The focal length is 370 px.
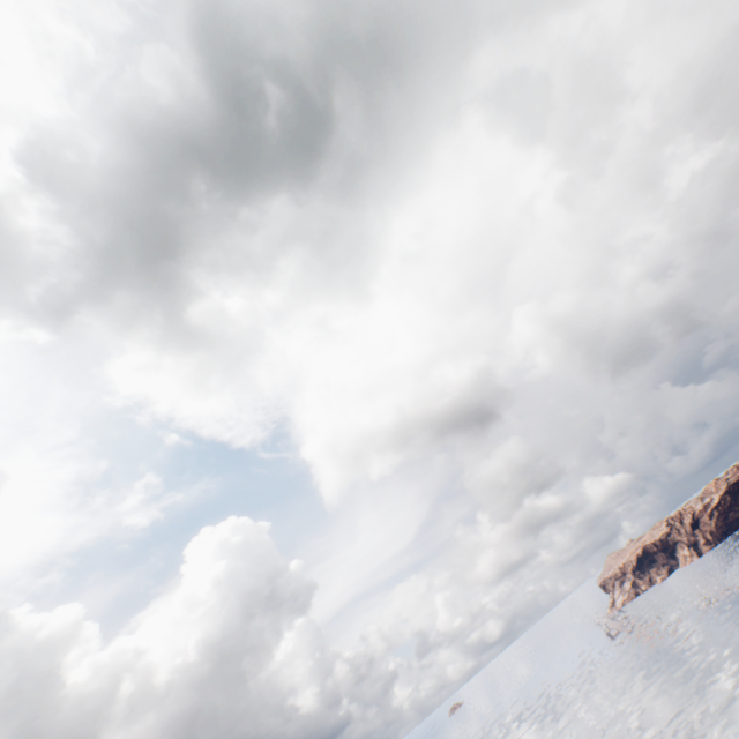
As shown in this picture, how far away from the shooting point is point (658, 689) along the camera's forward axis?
253 ft

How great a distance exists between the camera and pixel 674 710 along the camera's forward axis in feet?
218

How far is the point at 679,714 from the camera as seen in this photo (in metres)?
64.6

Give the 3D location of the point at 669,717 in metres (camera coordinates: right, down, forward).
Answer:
(53.42, 62.07, 65.88)

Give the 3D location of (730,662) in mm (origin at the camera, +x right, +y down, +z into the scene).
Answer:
(65430, 53077, 67000)

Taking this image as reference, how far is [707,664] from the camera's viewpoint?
2832 inches

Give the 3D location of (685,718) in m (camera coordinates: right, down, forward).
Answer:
(53.23, 58.88, 62.28)

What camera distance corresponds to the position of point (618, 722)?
77875 millimetres

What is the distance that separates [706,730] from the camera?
56094 mm

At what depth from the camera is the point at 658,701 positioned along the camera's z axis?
73.2m

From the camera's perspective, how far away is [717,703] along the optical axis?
5956 cm

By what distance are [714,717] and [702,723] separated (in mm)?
2140

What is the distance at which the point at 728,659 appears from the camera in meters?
68.2

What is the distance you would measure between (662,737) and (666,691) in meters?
16.0
